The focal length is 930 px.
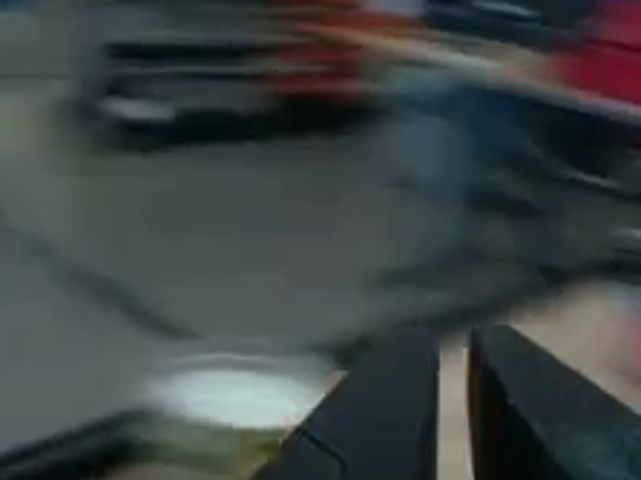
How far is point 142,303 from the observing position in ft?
8.998

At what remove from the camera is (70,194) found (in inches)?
139.43

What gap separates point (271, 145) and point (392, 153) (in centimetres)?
65.6

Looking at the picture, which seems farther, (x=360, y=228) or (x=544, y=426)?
(x=360, y=228)

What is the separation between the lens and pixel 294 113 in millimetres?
4891

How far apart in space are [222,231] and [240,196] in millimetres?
478

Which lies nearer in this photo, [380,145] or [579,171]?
[579,171]

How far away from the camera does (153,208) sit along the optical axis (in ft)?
11.636

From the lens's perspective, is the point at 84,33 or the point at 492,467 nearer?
the point at 492,467

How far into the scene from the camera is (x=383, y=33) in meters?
3.236

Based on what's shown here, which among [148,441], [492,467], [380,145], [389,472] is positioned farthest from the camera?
[380,145]

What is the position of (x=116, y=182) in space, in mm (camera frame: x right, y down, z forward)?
(-814, -232, 3784)

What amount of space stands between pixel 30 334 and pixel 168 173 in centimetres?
161.7

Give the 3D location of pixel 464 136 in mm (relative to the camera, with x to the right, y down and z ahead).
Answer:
(547, -393, 3505)

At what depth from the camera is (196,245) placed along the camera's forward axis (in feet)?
10.671

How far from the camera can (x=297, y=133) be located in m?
5.007

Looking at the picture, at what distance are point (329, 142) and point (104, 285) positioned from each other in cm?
237.4

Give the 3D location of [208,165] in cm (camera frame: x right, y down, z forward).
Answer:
(-49.9, -33.7, 421.3)

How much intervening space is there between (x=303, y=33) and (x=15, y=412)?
2.961 m

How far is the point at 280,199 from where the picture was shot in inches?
153.92

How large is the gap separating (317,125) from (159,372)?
2853 millimetres

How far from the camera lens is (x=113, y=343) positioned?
2.484 meters

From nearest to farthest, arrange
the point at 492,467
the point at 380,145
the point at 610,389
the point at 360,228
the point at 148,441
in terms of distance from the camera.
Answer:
the point at 492,467 → the point at 148,441 → the point at 610,389 → the point at 360,228 → the point at 380,145
